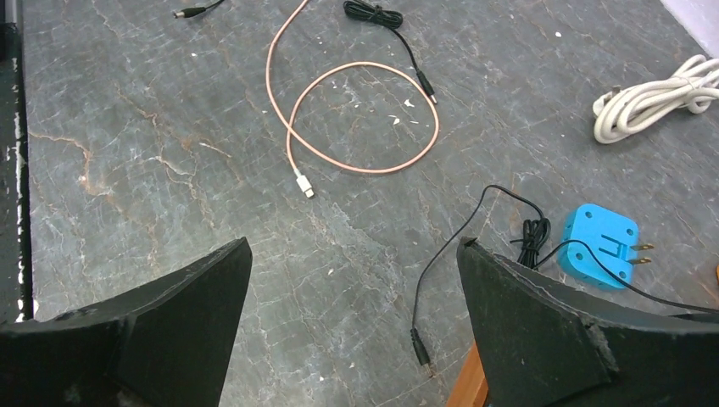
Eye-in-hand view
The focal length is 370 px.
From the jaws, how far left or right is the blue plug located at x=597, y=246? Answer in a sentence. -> I need to move sideways to line up with the blue plug located at x=597, y=246, and the move is 19.8 centimeters right.
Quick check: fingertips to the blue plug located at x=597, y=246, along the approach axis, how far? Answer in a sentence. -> The blue plug located at x=597, y=246 lies ahead of the gripper tips, along the gripper axis, by 8.1 centimeters.
